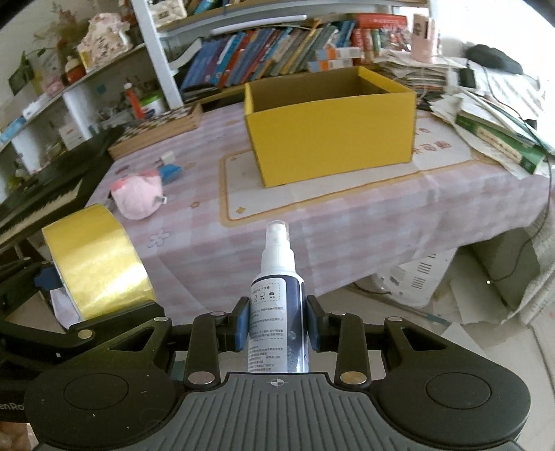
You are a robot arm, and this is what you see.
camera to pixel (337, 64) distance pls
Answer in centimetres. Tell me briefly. 70.5cm or so.
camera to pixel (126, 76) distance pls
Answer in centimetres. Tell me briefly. 78.6cm or so.
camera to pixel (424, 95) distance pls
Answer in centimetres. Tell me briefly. 54.2cm or so.
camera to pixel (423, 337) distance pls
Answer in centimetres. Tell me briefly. 7.2cm or so.
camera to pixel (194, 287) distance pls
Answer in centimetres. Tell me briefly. 39.0cm or so.
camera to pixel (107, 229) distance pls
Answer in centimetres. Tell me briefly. 11.2cm or so.
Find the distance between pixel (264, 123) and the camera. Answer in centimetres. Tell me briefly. It's 30.1cm away.
